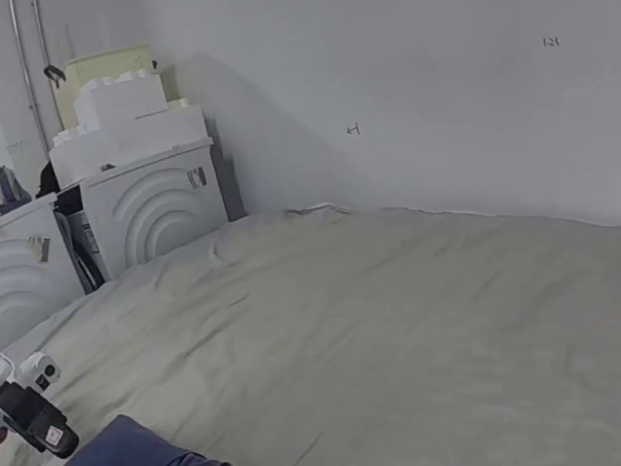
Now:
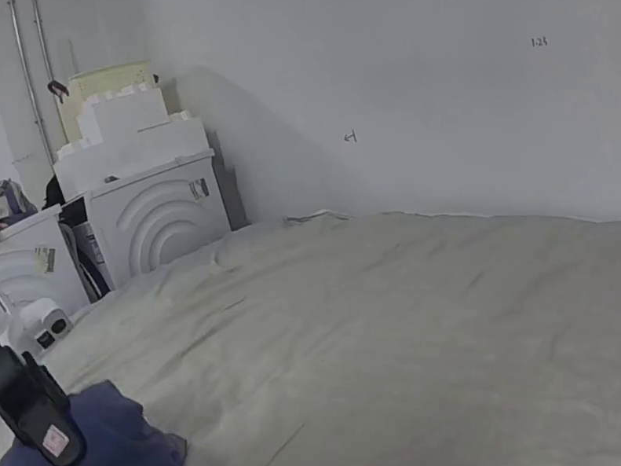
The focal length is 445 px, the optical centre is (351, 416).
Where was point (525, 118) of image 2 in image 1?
[533, 118]
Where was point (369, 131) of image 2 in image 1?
[373, 125]
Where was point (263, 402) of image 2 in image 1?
[275, 410]
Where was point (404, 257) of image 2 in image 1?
[411, 257]
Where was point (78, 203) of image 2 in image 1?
[74, 191]
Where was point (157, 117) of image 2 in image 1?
[155, 104]
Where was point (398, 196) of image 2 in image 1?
[400, 191]
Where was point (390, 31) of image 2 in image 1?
[398, 24]
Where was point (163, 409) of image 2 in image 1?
[168, 413]
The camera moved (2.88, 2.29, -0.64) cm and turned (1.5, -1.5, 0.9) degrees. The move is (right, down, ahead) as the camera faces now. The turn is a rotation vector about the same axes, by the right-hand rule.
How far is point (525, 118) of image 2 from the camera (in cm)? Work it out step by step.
Same point in image 1: (533, 118)
Lens distortion: too large to triangulate
Depth by eye ≈ 91.3 cm
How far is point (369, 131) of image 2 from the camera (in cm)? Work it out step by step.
Same point in image 1: (373, 125)
Lens distortion: too large to triangulate
Depth by eye ≈ 120.0 cm
